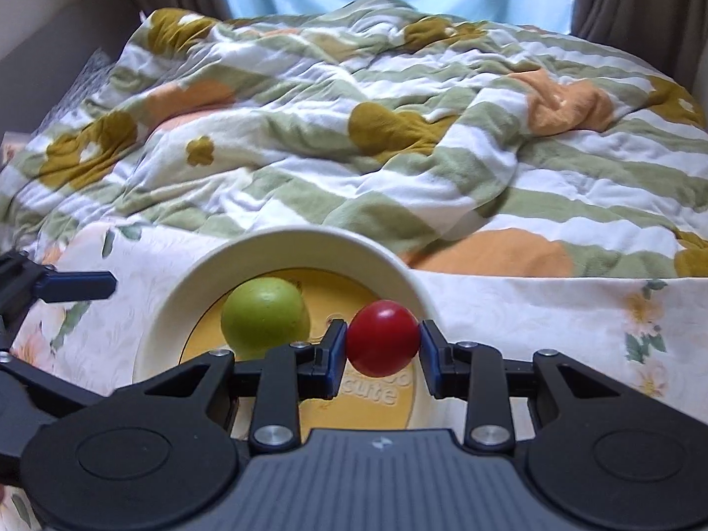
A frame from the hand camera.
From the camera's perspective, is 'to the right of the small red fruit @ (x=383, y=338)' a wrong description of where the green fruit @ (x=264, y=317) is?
Yes
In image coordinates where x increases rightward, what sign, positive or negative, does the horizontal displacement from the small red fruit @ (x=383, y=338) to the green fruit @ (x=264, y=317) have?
Negative
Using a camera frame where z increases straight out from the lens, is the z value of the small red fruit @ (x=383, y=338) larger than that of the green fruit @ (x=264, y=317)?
No
